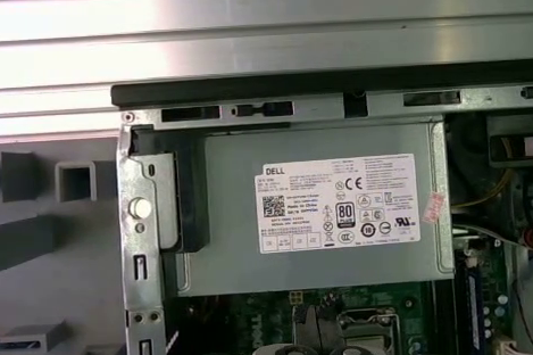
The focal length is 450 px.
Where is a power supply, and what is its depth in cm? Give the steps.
Pixel: (323, 212)
Opposite edges: (208, 214), (444, 198)
Apparent span = sqrt((444 - 208)**2 + (214 - 198)**2) = 237 px
Physical span ~ 11.3 cm
Distance = focal length * physical span / apparent span = 450 * 11.3 / 237 = 21.5 cm
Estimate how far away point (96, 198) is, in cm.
32.7
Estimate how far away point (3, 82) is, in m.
0.374
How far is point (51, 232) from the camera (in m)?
0.362
